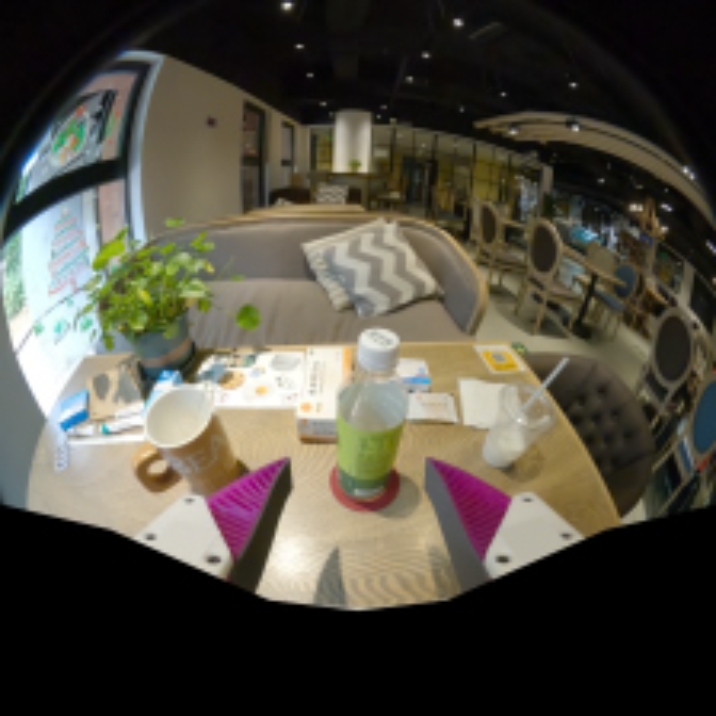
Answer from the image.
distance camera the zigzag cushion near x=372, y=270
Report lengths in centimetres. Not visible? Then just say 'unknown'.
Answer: ~113.9 centimeters.
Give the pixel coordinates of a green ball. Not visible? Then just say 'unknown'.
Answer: unknown
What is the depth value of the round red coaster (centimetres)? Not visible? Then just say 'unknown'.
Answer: ~30.9 centimeters.
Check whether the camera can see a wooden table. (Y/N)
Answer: Y.
